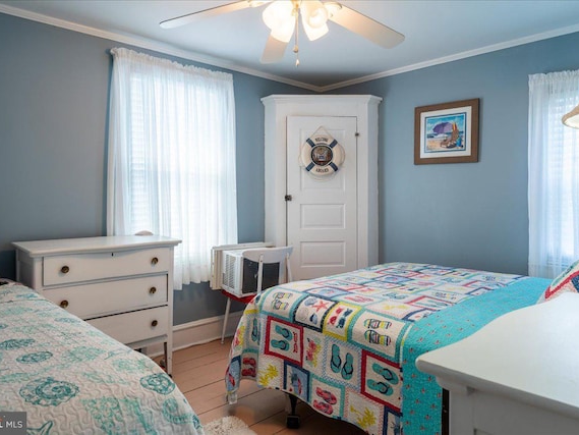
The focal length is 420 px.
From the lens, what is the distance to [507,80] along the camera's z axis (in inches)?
133

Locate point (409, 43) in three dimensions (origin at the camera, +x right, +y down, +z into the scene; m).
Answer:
(0.95, -1.37, 3.34)

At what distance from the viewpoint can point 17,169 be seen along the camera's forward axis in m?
2.71

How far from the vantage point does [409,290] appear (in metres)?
2.23

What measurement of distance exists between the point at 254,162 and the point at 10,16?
2144mm

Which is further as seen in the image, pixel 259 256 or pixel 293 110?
pixel 293 110

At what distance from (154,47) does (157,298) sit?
196cm

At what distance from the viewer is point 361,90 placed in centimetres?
435

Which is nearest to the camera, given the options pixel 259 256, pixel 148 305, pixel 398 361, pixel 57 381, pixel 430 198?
pixel 57 381

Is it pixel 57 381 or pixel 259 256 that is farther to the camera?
pixel 259 256

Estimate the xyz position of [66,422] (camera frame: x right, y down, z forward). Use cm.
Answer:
(-47, 43, 87)

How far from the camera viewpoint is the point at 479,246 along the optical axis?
3.57 metres

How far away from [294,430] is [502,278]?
4.87 ft

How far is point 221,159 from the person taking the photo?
3.70 metres

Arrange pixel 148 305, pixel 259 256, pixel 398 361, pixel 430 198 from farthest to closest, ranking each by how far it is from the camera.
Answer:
pixel 430 198 > pixel 259 256 > pixel 148 305 > pixel 398 361

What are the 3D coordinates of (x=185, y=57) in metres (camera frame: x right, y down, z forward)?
(-0.87, -1.34, 3.51)

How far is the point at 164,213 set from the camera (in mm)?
3324

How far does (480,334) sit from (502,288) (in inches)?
63.4

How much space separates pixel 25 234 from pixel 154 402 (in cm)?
225

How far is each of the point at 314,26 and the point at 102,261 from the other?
1.77m

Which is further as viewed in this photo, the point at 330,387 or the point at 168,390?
the point at 330,387

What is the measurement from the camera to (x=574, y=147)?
304 cm

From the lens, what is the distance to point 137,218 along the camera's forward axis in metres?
3.21
